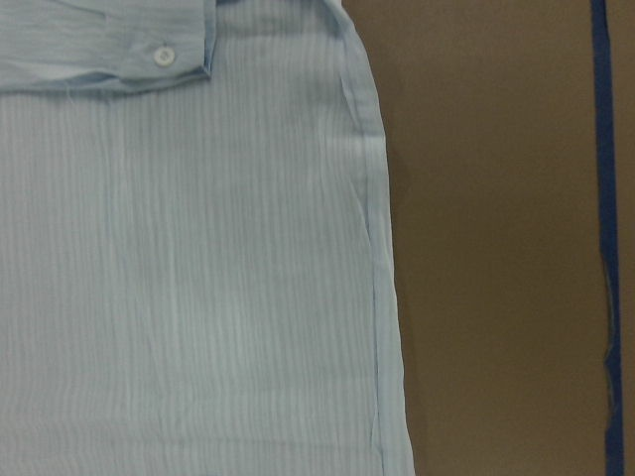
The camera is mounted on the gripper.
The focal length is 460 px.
Operator: how far point x=175, y=256 from point x=176, y=407
(1) 9.0 cm (2) 4.3 cm
Robot: 1
Operator: Depth to point x=176, y=407, please.
(1) 112.8 cm (2) 27.2 cm (3) 55.4 cm
Robot: 2
Operator: Looking at this photo, what's the depth of point x=607, y=288?
(1) 200.5 cm (2) 100.8 cm (3) 50.7 cm (4) 25.5 cm
Robot: 4
Operator: how far away is point x=344, y=48 from point x=246, y=440
(1) 16.2 cm (2) 23.6 cm
Robot: 2
Operator: Along the viewing direction, how far away is point x=175, y=256?
(1) 51.5 cm (2) 14.7 cm (3) 27.5 cm
Robot: 3
Operator: how far between point x=581, y=263 and point x=621, y=157
(1) 3.6 cm (2) 2.0 cm (3) 6.3 cm
Robot: 3
Operator: Point x=581, y=263 — depth?
(1) 25.7 cm (2) 17.9 cm (3) 36.8 cm
Robot: 1
